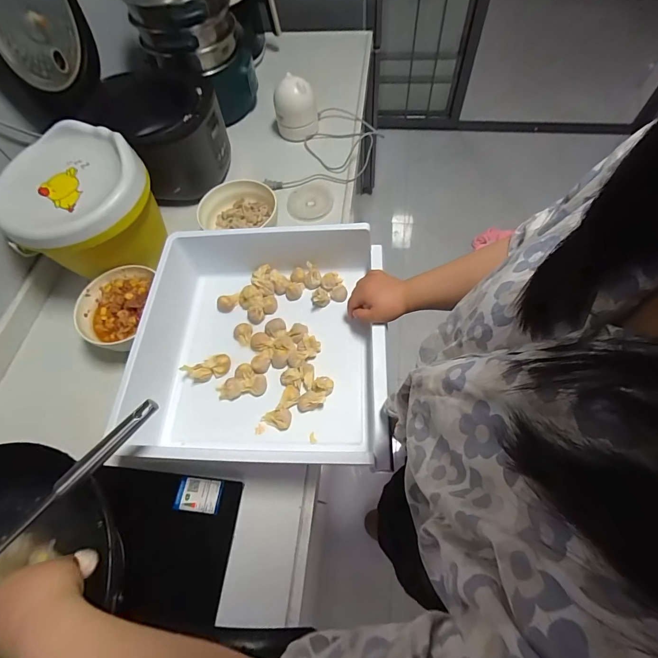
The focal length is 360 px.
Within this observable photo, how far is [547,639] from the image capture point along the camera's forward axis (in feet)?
0.417

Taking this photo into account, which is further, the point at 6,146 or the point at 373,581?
the point at 373,581

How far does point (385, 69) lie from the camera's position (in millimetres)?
1811

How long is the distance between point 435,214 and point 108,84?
63.87 inches

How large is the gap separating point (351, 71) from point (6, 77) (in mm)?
989

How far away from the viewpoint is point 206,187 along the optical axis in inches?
32.49

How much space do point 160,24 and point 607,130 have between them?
2.287 metres

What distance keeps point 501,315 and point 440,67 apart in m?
2.255

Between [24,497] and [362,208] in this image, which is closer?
[24,497]

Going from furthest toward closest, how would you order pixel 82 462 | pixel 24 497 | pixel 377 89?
pixel 377 89 > pixel 24 497 > pixel 82 462

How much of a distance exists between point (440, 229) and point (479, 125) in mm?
674

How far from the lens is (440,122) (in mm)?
2087

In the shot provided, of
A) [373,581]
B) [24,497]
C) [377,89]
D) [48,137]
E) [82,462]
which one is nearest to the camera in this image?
[82,462]

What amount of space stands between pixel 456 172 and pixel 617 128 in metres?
0.898

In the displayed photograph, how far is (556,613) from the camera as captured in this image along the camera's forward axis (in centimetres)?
13.0

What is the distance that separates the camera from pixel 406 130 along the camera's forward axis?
2.020 m

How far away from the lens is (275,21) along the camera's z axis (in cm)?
112.8

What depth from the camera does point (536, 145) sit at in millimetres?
1962

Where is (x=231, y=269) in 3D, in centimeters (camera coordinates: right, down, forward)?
(-19.0, -11.8, 69.9)

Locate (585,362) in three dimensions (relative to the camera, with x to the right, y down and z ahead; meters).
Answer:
(0.128, 0.017, 0.177)

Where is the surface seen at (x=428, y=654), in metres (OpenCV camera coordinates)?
(0.045, 0.147, 0.163)

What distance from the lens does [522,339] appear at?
259 mm

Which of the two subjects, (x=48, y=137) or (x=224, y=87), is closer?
(x=48, y=137)
